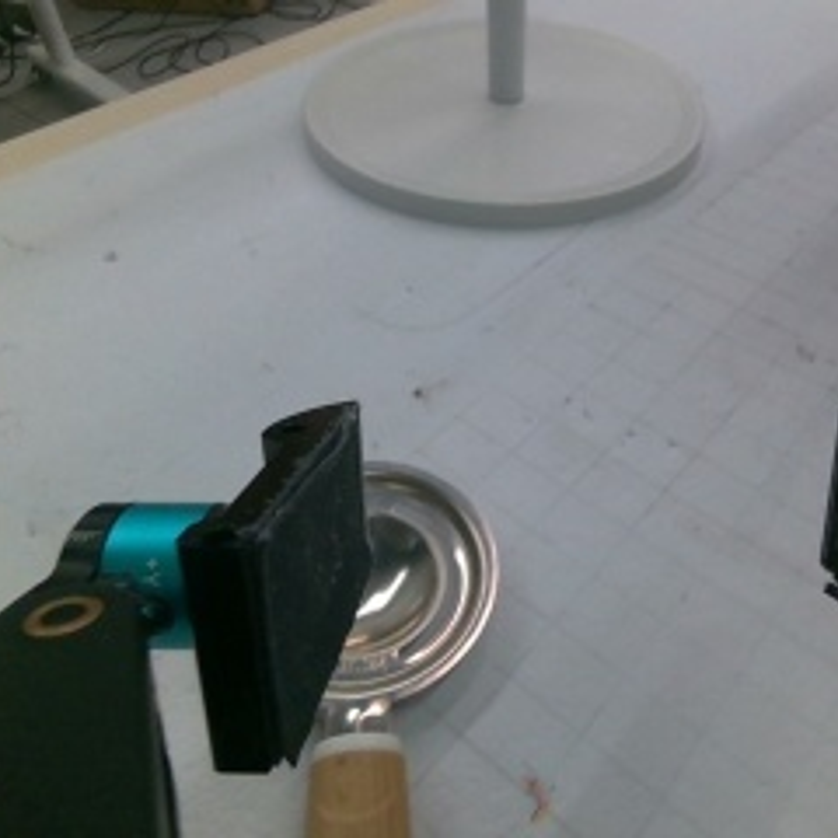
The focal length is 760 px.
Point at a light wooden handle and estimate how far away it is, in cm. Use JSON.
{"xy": [357, 787], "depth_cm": 16.3}
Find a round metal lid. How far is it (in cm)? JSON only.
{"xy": [434, 577], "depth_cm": 20.9}
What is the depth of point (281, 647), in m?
0.074
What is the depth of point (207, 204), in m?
0.343
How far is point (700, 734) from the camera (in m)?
0.192
